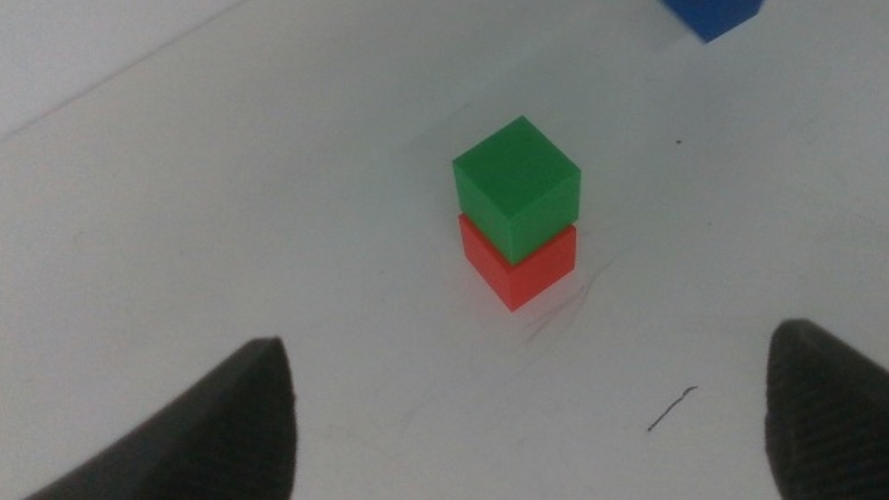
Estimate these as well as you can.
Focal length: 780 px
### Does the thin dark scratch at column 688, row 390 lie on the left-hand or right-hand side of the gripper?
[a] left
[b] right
[b] right

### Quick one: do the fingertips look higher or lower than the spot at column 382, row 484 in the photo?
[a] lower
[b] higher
[b] higher

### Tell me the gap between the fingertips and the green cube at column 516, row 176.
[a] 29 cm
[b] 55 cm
[a] 29 cm

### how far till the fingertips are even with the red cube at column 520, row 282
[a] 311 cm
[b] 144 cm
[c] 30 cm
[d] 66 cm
[c] 30 cm

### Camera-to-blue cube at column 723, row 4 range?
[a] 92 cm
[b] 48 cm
[b] 48 cm

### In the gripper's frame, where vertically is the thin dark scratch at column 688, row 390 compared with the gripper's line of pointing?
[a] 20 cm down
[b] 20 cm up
[a] 20 cm down

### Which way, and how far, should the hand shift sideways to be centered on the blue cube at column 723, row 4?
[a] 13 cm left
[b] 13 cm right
[b] 13 cm right

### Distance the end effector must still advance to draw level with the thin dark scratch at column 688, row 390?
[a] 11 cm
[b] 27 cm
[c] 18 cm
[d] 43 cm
[b] 27 cm

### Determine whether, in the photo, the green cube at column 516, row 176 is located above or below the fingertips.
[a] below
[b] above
[b] above

